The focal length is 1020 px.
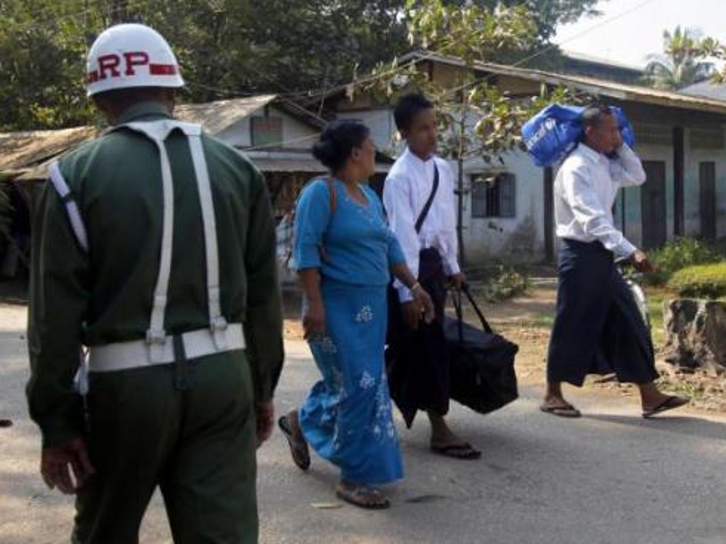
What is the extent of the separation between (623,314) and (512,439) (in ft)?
3.38

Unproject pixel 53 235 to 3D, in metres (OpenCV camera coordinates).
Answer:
(-0.74, -0.09, 2.45)

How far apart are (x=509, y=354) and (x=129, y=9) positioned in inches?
664

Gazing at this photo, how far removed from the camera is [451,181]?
17.1 ft

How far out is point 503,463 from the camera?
5.04 meters

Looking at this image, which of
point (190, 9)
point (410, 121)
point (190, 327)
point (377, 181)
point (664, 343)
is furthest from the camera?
point (190, 9)

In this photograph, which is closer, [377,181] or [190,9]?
[377,181]

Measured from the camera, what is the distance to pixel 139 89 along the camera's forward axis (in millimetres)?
2645

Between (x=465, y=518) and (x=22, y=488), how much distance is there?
1.99 metres

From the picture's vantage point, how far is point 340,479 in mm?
4608

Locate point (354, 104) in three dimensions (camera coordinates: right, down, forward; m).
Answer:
(-0.17, -3.17, 19.30)

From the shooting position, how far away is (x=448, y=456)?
16.8 ft

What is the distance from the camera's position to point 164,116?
105 inches

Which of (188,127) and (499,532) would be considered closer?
(188,127)

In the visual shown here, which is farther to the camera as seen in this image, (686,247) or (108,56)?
(686,247)

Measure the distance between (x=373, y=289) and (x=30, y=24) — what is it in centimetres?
1775

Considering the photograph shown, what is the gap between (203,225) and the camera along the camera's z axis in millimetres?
2570

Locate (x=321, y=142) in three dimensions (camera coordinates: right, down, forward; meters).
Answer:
(-0.18, -0.57, 4.48)

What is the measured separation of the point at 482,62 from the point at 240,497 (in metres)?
13.4

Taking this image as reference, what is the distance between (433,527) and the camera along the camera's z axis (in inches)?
163

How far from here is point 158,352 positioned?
98.4 inches

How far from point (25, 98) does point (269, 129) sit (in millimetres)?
7738

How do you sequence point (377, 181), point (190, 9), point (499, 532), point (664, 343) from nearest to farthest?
point (499, 532) → point (664, 343) → point (377, 181) → point (190, 9)
